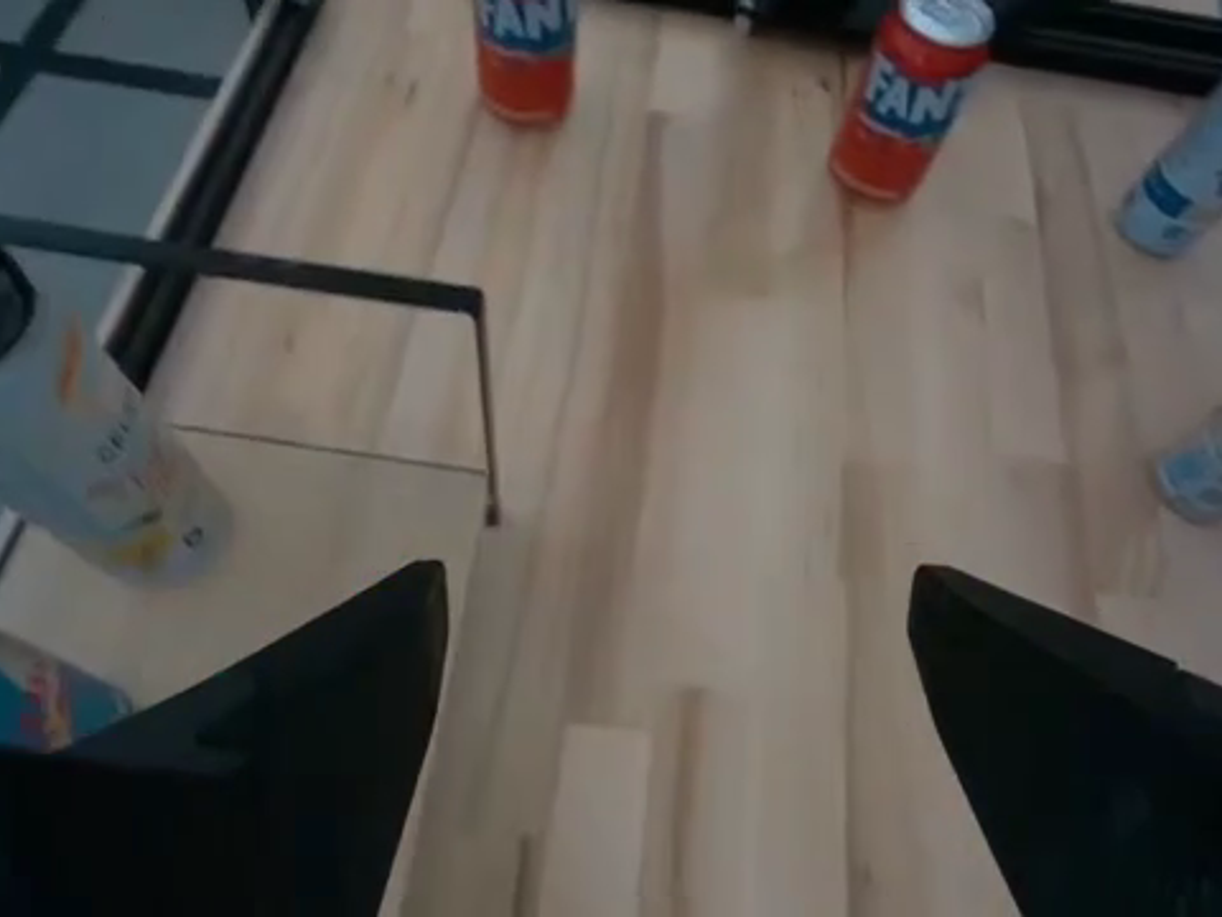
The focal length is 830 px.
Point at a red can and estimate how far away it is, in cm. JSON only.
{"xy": [930, 52], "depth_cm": 45.9}
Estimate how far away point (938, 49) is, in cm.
45.7
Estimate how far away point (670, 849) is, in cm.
36.8
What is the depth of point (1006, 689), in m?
0.087
